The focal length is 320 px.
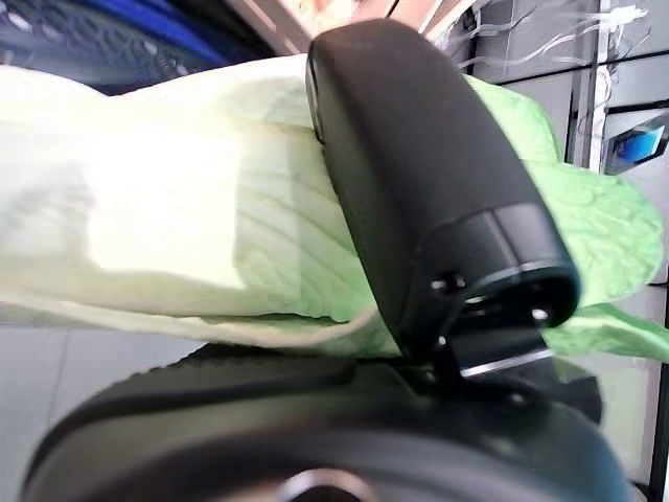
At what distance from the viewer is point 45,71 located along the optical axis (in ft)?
1.317

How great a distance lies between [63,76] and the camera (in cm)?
42.0

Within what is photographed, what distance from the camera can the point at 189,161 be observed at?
0.349 feet

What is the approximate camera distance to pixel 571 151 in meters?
1.124

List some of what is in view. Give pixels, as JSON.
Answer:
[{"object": "pale green veined cabbage leaf", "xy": [208, 230]}]
